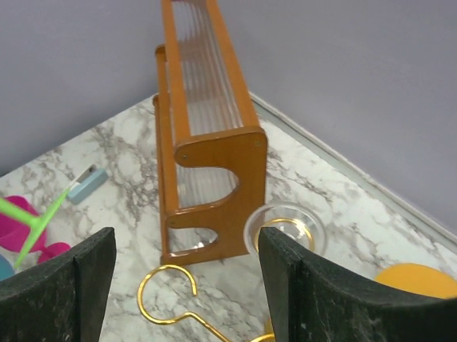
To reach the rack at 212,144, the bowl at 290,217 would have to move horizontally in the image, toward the left.
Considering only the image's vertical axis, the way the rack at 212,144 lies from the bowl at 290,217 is up.
